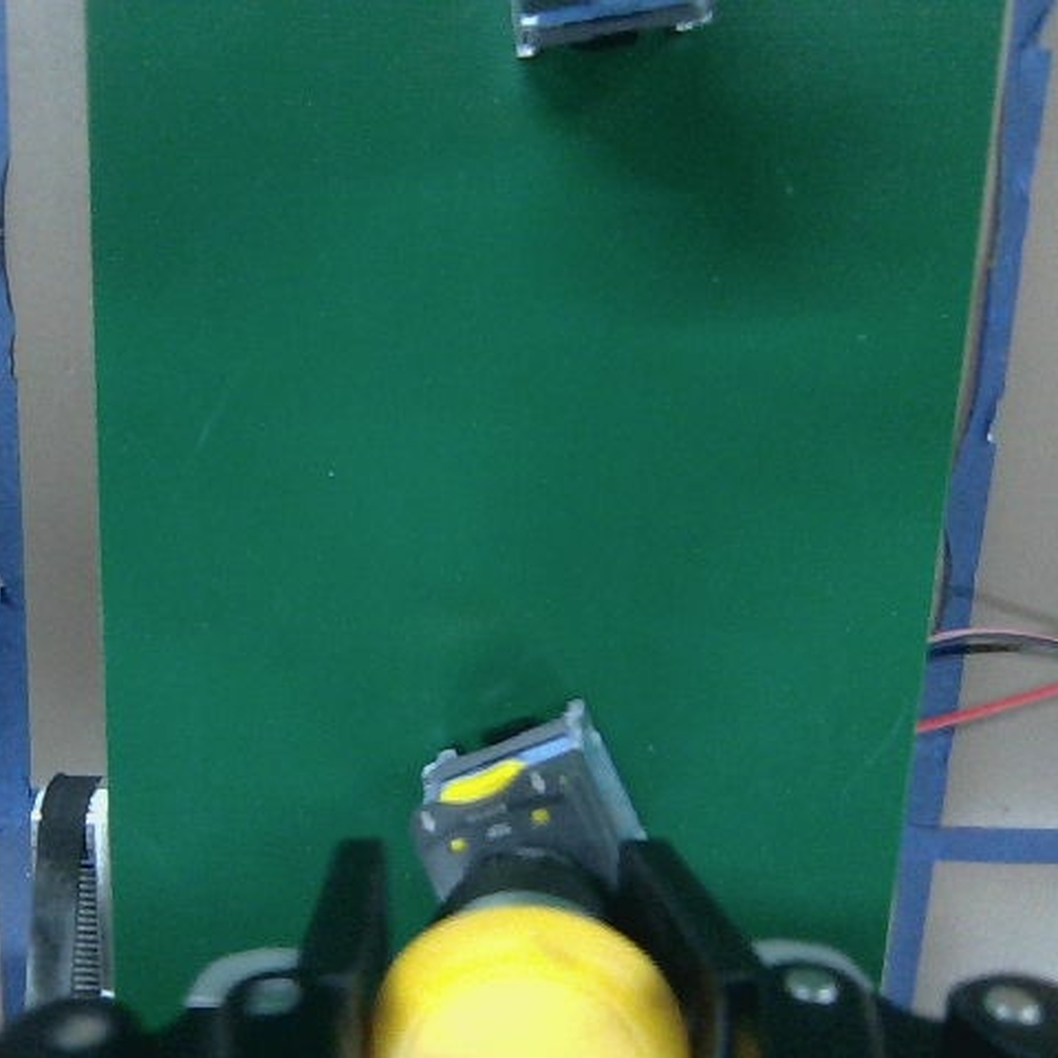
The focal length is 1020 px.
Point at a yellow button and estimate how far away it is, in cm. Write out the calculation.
Pixel: (532, 968)
Edge pixels: (386, 979), (664, 979)
Span in the image = 664 − 386 = 278 px
True span ≈ 3.4 cm
Distance from the camera = focal length × true span ÷ span in the image = 1020 × 3.4 ÷ 278 = 12.5 cm
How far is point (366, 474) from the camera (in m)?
0.178
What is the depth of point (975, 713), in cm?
24.7
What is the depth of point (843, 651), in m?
0.181
